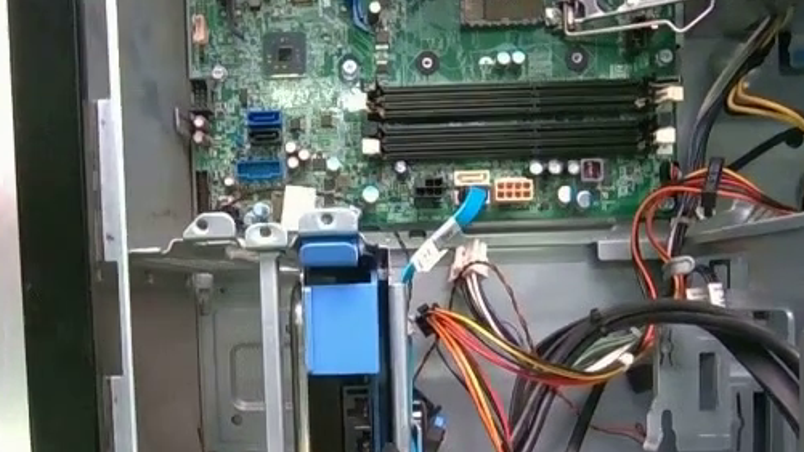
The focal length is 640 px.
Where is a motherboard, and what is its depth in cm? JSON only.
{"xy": [385, 72], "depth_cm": 32.2}
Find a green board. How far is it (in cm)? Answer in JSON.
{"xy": [321, 104], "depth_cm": 32.3}
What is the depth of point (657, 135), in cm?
30.0
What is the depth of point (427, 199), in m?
0.321
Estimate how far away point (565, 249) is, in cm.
33.3
